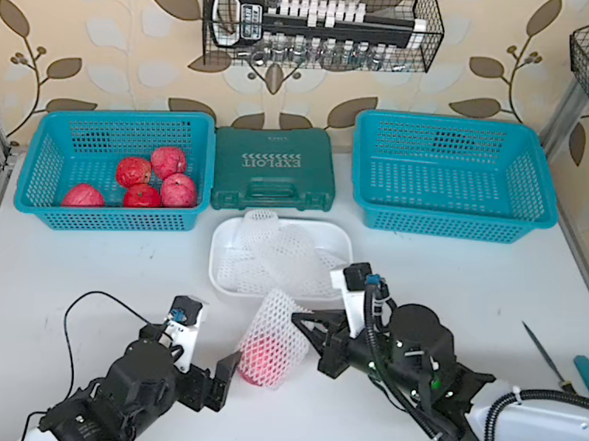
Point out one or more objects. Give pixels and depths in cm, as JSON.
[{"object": "netted apple", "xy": [133, 171], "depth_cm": 112.0}, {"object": "green plastic tool case", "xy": [254, 168], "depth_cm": 114.0}, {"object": "black white tool in basket", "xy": [278, 28], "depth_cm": 87.1}]
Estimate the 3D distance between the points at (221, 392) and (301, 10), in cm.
54.8
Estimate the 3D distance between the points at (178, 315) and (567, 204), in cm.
91.9
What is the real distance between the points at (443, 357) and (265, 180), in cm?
55.0
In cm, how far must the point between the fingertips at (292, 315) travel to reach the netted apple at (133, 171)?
47.0
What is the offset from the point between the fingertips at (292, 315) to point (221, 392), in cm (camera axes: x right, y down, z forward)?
-10.0, 8.2, -8.8
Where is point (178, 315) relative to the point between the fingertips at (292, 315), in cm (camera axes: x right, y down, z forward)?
-15.3, -2.3, -12.2
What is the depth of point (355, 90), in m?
1.144
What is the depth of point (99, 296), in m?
0.696
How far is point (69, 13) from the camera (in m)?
1.018
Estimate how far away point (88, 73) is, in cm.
112.0
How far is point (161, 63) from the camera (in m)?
1.099
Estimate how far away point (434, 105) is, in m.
1.177
